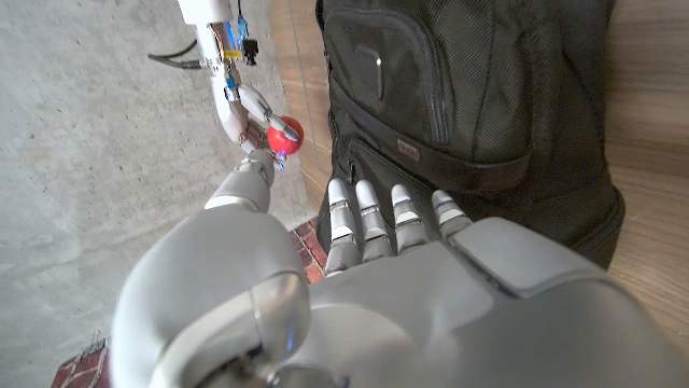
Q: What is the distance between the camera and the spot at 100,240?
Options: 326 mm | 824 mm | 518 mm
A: 824 mm
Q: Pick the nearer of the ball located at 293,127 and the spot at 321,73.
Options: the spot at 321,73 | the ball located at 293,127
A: the ball located at 293,127
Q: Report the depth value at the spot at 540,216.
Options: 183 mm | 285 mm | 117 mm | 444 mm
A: 183 mm
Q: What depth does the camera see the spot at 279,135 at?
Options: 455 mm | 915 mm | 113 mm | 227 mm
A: 455 mm
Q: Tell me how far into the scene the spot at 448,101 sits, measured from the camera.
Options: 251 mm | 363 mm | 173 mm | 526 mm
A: 173 mm
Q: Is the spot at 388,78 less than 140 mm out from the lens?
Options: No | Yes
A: No
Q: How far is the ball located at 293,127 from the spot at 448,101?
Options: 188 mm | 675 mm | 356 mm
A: 356 mm
